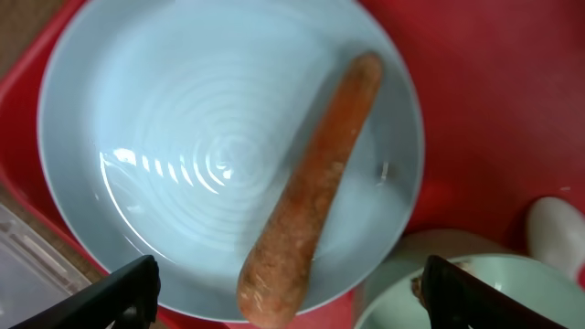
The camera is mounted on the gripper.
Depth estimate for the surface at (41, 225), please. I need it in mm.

Looking through the camera, the surface at (41, 225) is about 174 millimeters away.

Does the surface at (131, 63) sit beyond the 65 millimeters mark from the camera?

Yes

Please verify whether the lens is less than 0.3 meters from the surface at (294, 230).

Yes

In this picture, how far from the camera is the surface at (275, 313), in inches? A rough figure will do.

The depth of the surface at (275, 313) is 6 inches.

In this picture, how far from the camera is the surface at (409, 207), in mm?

In this image, the depth of the surface at (409, 207) is roughly 147 millimeters.

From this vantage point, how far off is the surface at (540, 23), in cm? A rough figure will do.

The estimated depth of the surface at (540, 23) from the camera is 14 centimeters.

